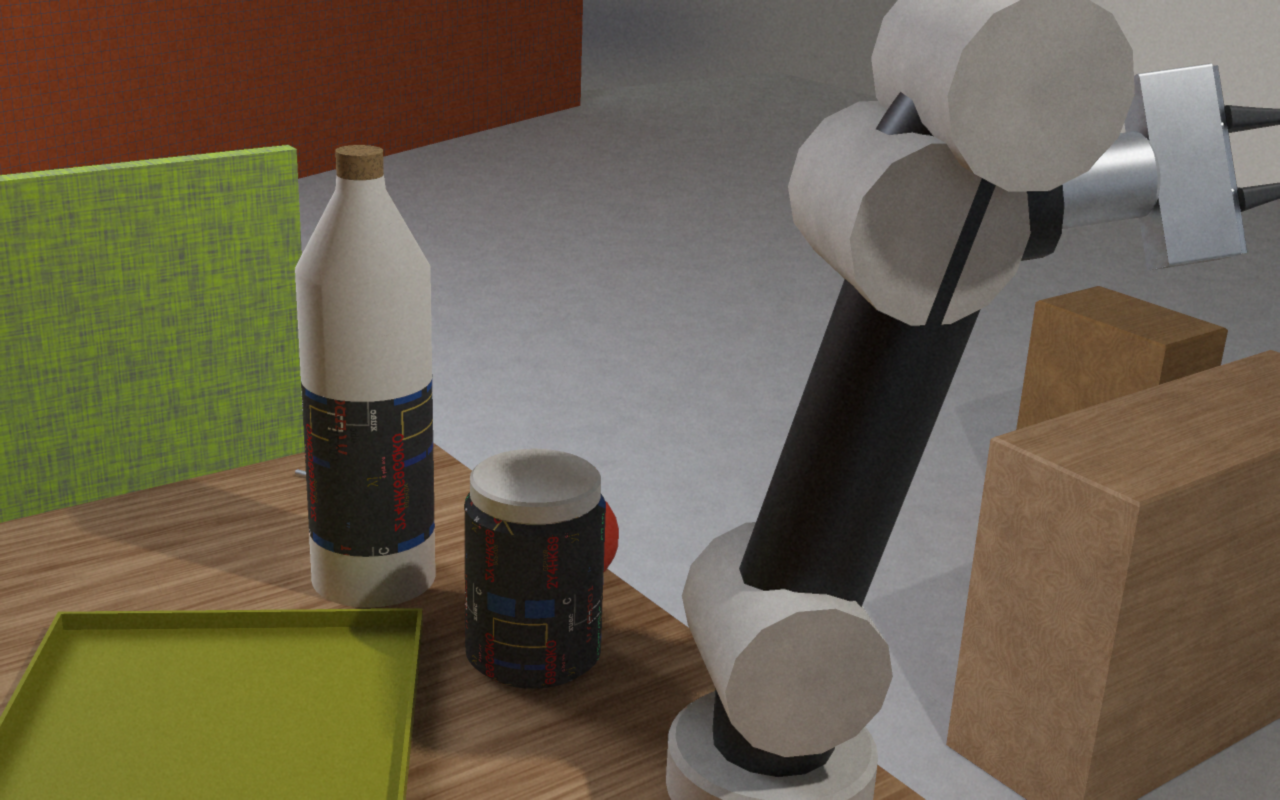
Query: Give me the depth of the jar at column 534, row 567.
a) 885 mm b) 622 mm c) 1793 mm d) 1260 mm
Result: a
Query: At what distance from the camera does the bottle at column 367, row 393 appear?
a) 1576 mm b) 570 mm c) 948 mm
Result: c
Query: What's the camera's distance to the point at column 180, row 203?
a) 1360 mm b) 2393 mm
Result: a
Query: Work out how far the jar at column 534, row 567 is from the point at column 180, row 203.
a) 318 mm b) 73 mm c) 153 mm d) 665 mm
Result: d
Query: So which is further, the point at column 955, row 512 or the point at column 341, row 272?
a) the point at column 341, row 272 b) the point at column 955, row 512
Result: b
Query: In three-dimensional space, how far apart are the point at column 955, row 512 and the point at column 600, row 641?
a) 1858 mm b) 464 mm c) 928 mm d) 232 mm
Result: a
Query: Estimate the camera's range to the point at column 1244, row 707.
a) 2033 mm b) 4116 mm
Result: a
Query: Quick sanity check: the point at column 1129, row 124 more than 1800 mm out from the camera?
a) Yes b) No
Result: b
